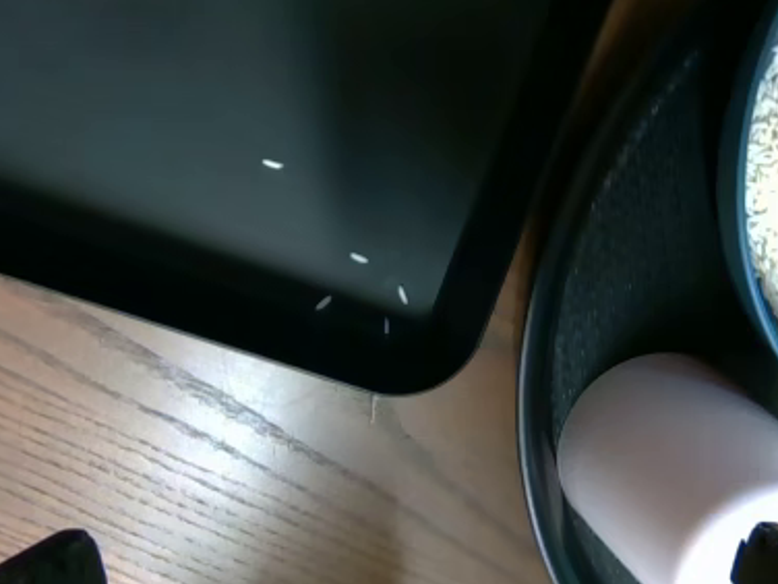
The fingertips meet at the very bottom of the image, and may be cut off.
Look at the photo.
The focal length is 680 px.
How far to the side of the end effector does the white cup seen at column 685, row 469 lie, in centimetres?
7.3 centimetres right.
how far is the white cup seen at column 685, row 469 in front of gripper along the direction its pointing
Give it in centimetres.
Roughly 7.7 centimetres.
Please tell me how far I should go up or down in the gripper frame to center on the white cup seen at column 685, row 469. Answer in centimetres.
4.5 centimetres down.
